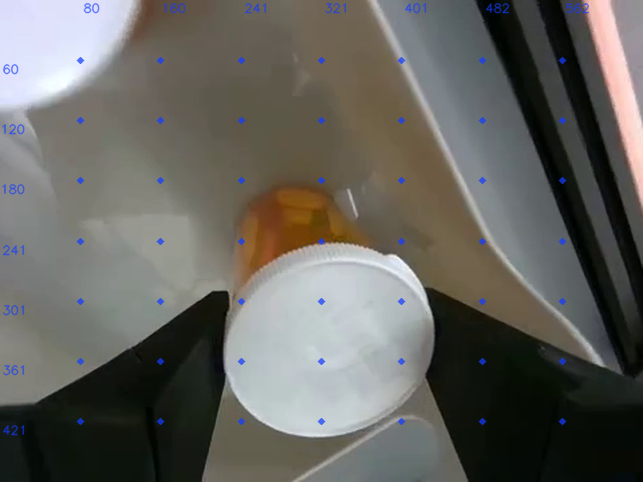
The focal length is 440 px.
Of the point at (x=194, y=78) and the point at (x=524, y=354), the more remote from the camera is the point at (x=194, y=78).
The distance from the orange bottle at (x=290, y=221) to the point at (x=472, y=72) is 8 centimetres.
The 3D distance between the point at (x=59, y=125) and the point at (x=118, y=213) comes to 3 centimetres.
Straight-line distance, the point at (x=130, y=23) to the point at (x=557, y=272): 18 centimetres.
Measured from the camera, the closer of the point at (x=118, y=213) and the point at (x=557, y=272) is the point at (x=118, y=213).
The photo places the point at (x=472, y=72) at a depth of 15 centimetres.
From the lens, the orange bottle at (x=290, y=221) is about 13 centimetres away.
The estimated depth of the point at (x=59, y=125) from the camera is 12 centimetres.
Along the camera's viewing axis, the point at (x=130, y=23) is 6 centimetres out.
